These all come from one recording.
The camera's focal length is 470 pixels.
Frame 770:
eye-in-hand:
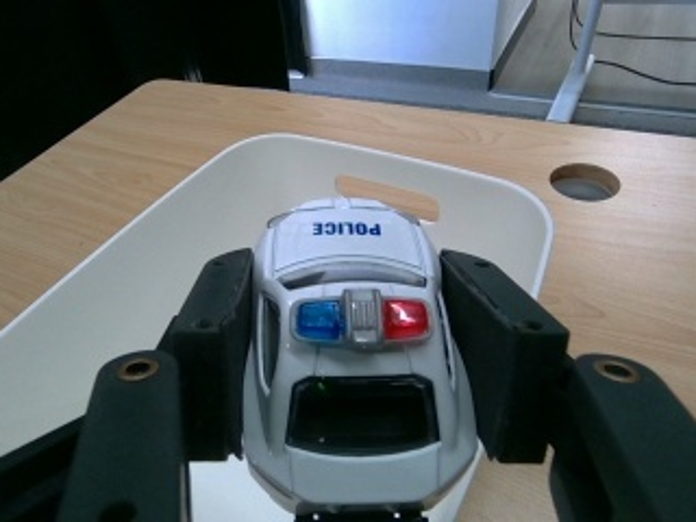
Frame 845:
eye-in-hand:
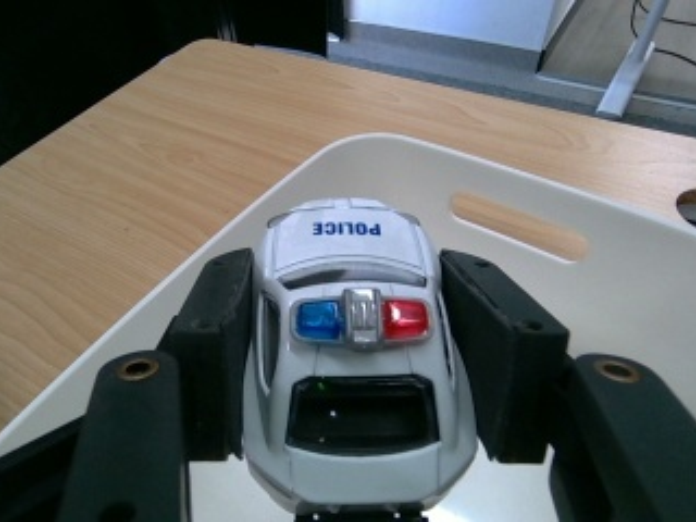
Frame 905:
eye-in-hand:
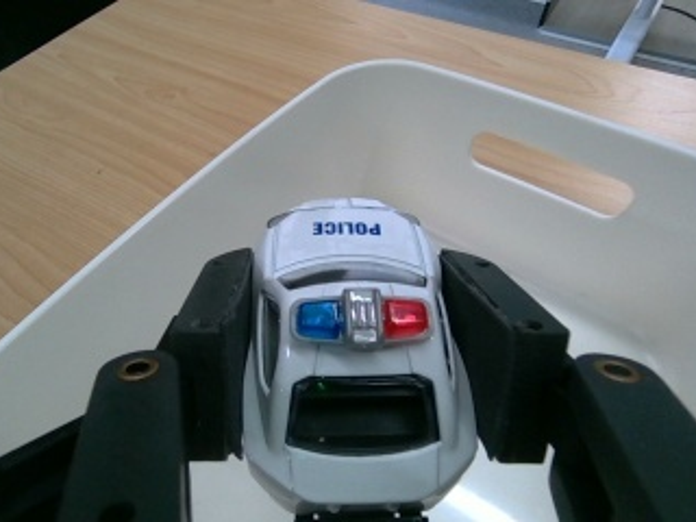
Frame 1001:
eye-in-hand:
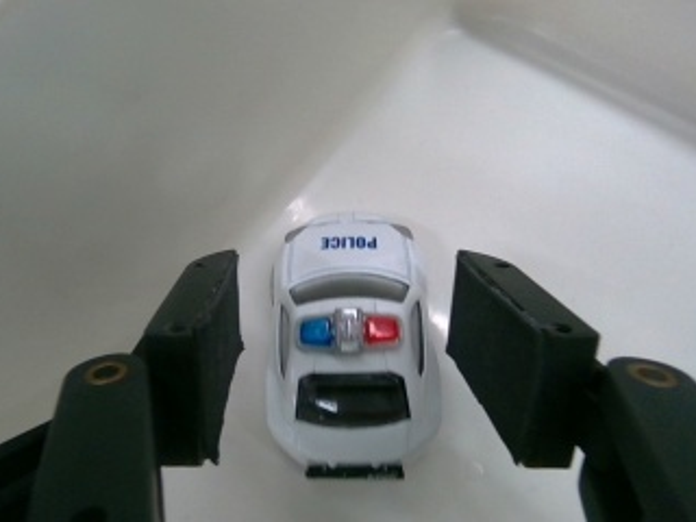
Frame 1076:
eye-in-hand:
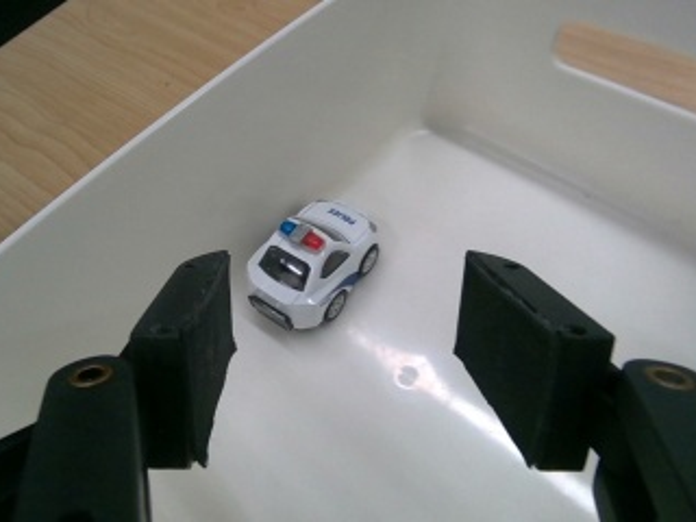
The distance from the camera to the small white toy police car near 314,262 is 19.0 cm.
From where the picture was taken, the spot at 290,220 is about 19.6 cm away.
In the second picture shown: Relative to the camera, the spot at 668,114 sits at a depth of 151.2 cm.
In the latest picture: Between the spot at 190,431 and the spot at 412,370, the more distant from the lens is the spot at 412,370.
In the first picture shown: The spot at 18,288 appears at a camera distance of 36.2 cm.
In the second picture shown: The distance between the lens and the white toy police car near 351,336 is 7.7 cm.
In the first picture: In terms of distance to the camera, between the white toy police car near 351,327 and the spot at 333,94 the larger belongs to the spot at 333,94.
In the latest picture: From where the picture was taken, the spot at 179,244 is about 18.8 cm away.
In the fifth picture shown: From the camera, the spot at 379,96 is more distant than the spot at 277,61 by 5.3 cm.
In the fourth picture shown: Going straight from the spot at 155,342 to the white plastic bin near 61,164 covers 3.9 cm.
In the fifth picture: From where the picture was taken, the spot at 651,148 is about 20.0 cm away.
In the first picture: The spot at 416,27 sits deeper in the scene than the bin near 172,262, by 145.0 cm.
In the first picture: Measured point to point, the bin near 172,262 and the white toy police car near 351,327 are 23.2 cm apart.
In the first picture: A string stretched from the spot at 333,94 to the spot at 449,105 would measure 45.6 cm.
